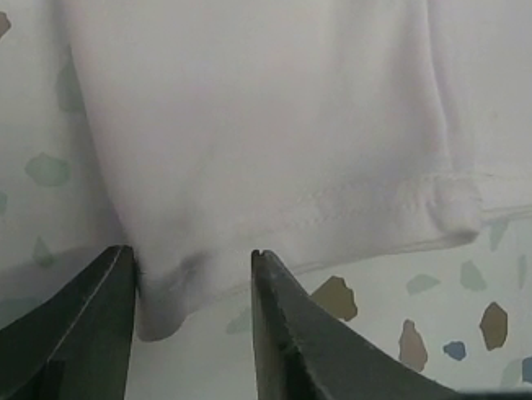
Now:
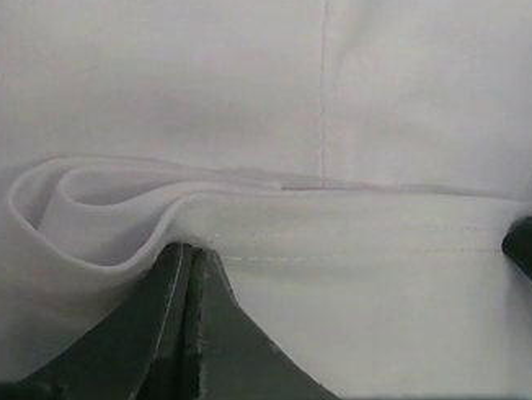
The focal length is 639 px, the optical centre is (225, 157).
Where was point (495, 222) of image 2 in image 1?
out of view
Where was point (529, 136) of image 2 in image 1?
out of view
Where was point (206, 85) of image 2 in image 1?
out of view
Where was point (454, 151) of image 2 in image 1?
out of view
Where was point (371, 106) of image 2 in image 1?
out of view
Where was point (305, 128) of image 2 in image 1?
out of view
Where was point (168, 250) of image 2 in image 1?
on the gripper
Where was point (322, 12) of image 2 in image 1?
out of view
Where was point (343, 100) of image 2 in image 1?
out of view
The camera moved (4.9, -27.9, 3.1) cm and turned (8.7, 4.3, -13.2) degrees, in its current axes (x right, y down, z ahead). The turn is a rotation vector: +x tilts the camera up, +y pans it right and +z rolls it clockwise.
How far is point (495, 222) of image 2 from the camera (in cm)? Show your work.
In image 1: out of view, so can't triangulate
Estimated depth ≈ 20.4 cm
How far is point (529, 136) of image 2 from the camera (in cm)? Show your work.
In image 1: out of view, so can't triangulate
Estimated depth ≈ 21.0 cm
